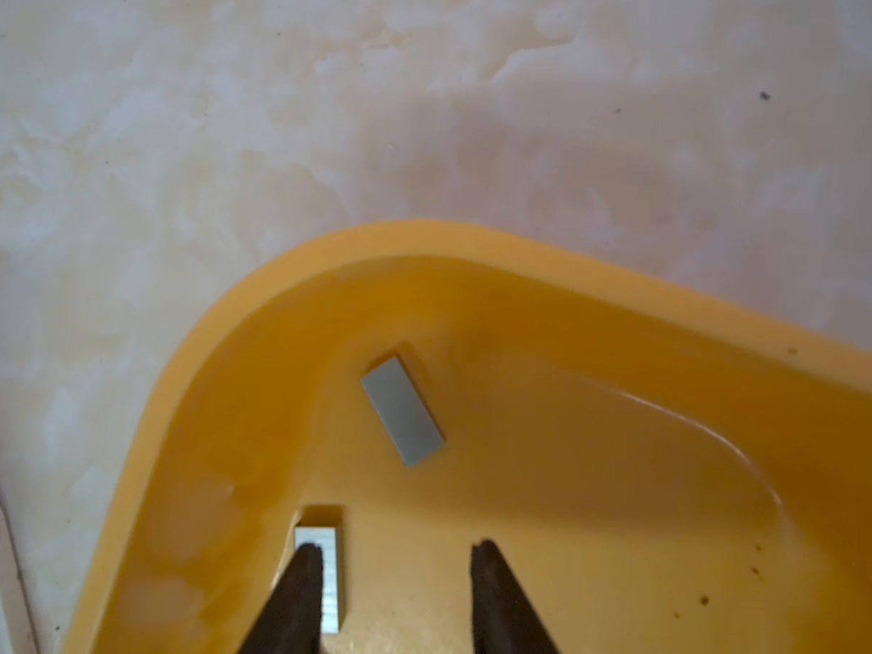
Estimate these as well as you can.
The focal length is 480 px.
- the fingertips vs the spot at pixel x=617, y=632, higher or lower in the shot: higher
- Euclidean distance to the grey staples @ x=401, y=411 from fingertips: 0.047 metres
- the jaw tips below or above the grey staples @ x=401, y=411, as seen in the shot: below
